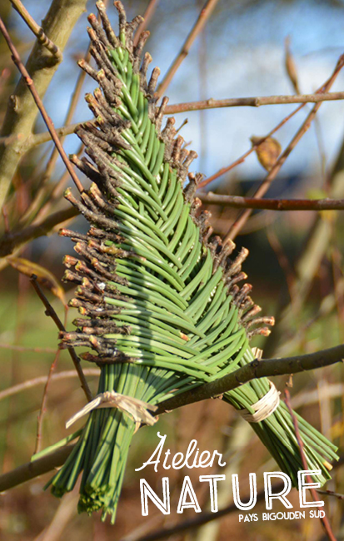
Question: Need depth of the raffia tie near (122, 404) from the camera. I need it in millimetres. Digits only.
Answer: 246

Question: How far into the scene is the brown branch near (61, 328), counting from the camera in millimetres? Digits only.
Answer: 336

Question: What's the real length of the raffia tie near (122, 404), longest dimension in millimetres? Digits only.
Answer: 30

